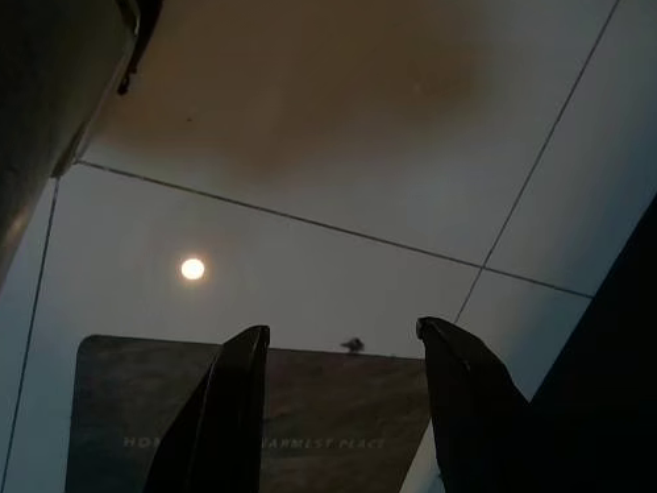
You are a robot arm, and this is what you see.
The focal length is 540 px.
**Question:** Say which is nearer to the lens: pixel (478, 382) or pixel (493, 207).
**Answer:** pixel (478, 382)

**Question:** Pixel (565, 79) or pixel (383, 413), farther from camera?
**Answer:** pixel (383, 413)

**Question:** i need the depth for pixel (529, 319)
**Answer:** 852mm

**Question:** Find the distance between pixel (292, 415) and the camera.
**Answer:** 779mm

